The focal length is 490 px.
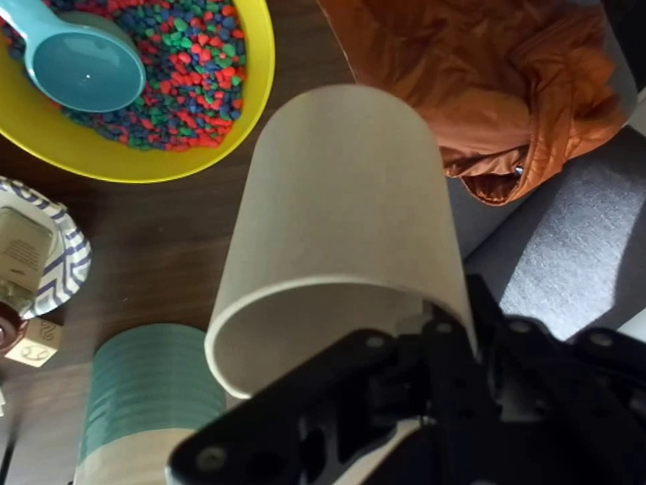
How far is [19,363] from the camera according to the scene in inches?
20.54

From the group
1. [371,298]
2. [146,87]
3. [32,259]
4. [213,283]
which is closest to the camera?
[371,298]

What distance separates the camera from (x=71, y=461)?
64.7 cm

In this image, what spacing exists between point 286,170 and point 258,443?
97 mm

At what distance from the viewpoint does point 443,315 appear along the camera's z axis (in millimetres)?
133

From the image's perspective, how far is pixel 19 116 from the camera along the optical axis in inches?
12.61

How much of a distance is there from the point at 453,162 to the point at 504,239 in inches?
26.54

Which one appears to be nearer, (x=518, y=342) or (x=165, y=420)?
(x=518, y=342)

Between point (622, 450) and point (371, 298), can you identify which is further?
point (371, 298)

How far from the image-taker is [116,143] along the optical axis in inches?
13.95

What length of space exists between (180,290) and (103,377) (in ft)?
0.353

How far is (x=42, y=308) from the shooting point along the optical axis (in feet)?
1.429

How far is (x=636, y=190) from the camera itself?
113.2 centimetres

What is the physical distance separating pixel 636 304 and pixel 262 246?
4.481ft

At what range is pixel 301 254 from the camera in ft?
0.451

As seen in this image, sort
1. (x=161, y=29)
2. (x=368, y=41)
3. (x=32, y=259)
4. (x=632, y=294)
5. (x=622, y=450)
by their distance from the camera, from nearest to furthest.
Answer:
1. (x=622, y=450)
2. (x=161, y=29)
3. (x=32, y=259)
4. (x=368, y=41)
5. (x=632, y=294)

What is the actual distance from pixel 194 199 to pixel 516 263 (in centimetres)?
114.6

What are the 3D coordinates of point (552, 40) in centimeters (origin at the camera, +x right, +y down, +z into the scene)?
(34.1, -30.1, 71.0)

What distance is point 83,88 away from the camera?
323 mm

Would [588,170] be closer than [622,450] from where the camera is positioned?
No

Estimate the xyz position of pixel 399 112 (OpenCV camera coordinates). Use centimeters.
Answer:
(2.9, -4.9, 18.4)

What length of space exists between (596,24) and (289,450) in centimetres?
84.4

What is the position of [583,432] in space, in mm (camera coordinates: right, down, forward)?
(44, 32, 80)
